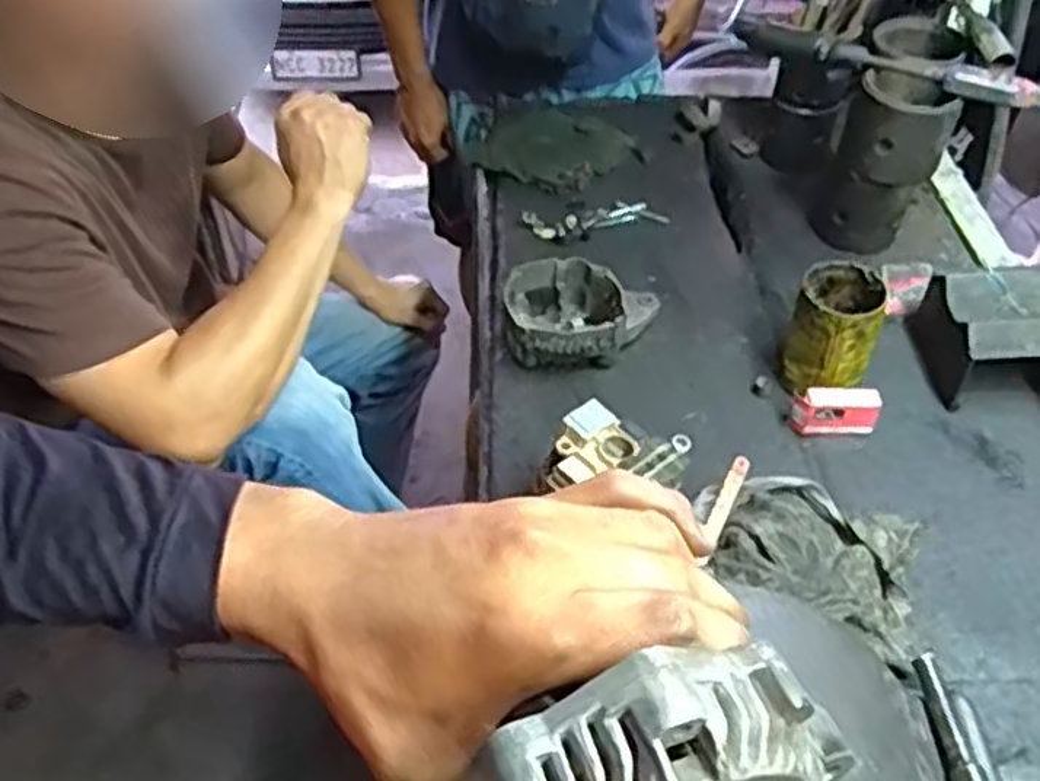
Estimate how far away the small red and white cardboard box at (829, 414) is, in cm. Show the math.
Opposite edges: (789, 414), (880, 413)
Real size ≈ 8.2 cm
Apparent size = √((880 − 789)² + (414 − 413)²) = 91 px
Focal length ≈ 930 px
Depth = focal length × real size ÷ apparent size = 930 × 8.2 ÷ 91 = 83.8 cm
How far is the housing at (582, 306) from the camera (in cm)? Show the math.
Opposite edges: (503, 305), (660, 305)
Real size ≈ 15.7 cm
Apparent size = 660 − 503 = 157 px
Depth = focal length × real size ÷ apparent size = 930 × 15.7 ÷ 157 = 93.0 cm
